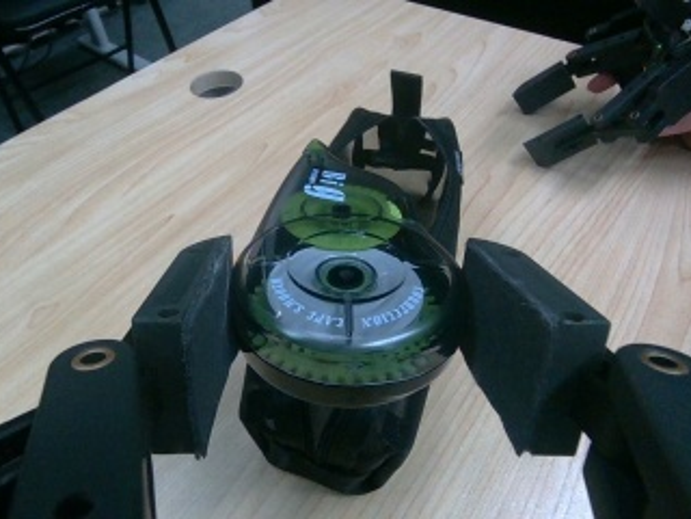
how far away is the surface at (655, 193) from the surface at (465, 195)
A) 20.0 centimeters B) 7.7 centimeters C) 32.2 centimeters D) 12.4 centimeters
D)
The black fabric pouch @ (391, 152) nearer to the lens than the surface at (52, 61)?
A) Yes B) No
A)
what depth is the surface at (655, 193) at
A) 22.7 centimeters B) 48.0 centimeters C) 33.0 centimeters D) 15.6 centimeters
C)
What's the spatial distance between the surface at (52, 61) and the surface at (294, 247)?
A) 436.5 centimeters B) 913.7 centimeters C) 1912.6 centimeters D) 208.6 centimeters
D)
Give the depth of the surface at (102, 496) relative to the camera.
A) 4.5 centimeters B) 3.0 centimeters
A)
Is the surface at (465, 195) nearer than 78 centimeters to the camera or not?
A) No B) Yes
B)
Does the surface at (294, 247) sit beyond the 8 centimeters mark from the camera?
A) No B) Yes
B)
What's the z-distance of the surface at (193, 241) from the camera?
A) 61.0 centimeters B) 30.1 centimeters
B)
